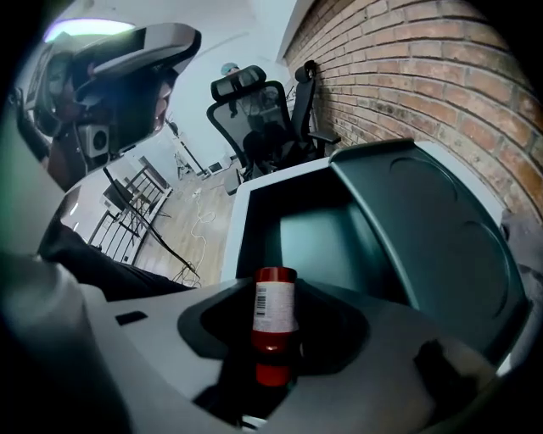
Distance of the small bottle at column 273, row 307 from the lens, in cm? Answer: 7.7cm
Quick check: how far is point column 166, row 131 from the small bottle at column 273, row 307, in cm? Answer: 385.3cm
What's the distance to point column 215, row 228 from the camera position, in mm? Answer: 1458mm
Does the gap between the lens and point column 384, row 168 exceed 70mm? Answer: yes
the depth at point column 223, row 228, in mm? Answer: 1409mm
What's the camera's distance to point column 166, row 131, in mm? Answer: 2124mm
